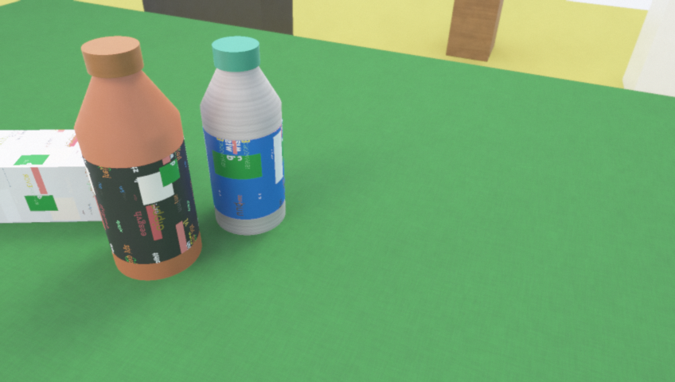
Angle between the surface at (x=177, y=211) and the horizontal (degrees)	90
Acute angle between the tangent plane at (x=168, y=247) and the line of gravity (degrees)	0
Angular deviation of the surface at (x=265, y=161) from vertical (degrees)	0
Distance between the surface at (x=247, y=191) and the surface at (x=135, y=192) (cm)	8.2
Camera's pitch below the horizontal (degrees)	35
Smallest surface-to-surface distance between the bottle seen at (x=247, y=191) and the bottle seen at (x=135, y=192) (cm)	1.8
